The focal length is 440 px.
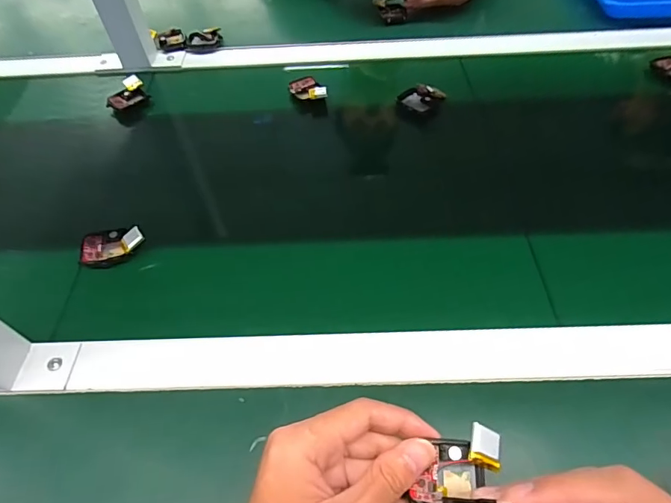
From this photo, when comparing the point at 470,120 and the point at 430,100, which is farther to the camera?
the point at 470,120

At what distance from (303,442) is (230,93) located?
52.4 cm

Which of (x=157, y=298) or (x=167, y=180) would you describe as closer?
(x=157, y=298)

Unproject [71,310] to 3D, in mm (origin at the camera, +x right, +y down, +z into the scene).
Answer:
(-227, 51, 378)

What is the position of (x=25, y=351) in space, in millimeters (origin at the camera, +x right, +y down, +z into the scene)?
(-240, 78, 340)

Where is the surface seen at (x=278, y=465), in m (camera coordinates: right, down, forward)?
(-0.029, 0.109, 0.225)

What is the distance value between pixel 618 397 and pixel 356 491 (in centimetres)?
20.3

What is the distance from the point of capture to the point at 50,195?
474 mm

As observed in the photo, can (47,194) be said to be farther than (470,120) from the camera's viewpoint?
No

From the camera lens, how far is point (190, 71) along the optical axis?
0.603 m

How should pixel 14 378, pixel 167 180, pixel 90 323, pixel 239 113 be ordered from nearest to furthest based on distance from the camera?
1. pixel 14 378
2. pixel 90 323
3. pixel 167 180
4. pixel 239 113

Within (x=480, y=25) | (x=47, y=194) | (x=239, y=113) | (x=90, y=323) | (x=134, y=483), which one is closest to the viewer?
(x=134, y=483)

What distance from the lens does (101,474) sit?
294mm

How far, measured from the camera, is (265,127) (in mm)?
648

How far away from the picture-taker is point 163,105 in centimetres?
60.9

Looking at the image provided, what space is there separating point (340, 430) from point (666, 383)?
239 millimetres

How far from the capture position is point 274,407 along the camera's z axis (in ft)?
1.031

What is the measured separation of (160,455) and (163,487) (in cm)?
2.0

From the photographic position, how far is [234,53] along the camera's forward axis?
61.3cm

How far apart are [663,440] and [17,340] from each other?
46.5cm

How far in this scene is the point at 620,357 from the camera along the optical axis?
0.492 m

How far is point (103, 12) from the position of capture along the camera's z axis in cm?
53.2

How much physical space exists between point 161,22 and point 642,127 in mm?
1085
